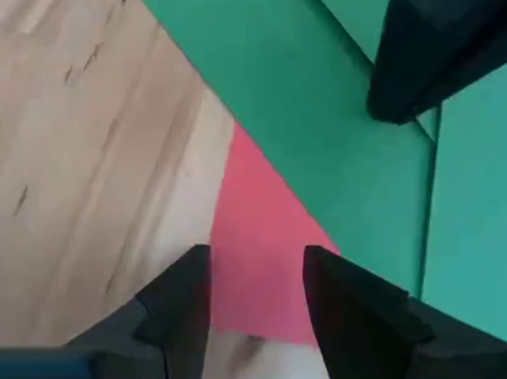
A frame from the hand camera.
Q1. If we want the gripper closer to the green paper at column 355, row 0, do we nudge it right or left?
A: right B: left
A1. A: right

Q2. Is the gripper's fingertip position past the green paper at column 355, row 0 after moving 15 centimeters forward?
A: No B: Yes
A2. B: Yes

